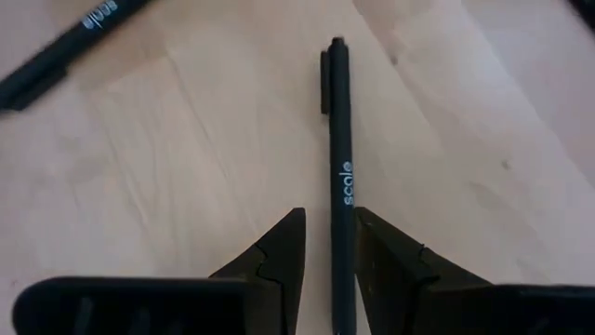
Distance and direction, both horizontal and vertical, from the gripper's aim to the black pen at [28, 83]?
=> Aiming the tool tip at the black pen at [28, 83] without moving forward requires 5.5 inches left and 1.8 inches up.
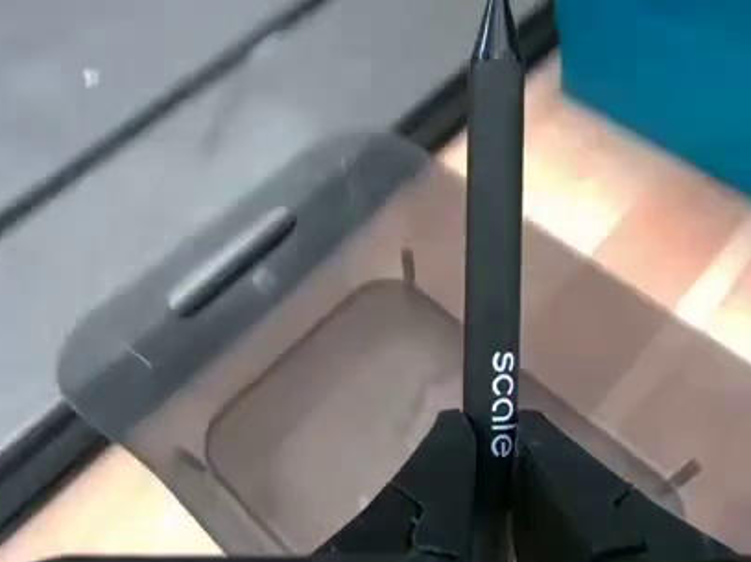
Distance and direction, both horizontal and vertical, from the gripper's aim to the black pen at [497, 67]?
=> Aiming the tool tip at the black pen without moving forward requires 0.0 inches right and 2.5 inches up.
